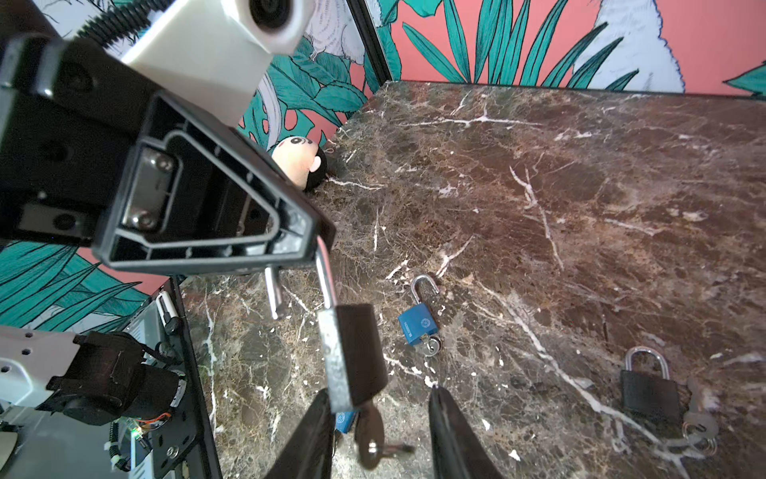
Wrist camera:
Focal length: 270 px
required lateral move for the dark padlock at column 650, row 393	Right
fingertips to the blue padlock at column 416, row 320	0.223m
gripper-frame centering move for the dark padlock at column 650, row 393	0.210m to the right; 0.098m down
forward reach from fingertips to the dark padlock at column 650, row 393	0.073m
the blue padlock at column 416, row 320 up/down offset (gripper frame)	0.122m down
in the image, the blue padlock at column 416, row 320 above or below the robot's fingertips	Above
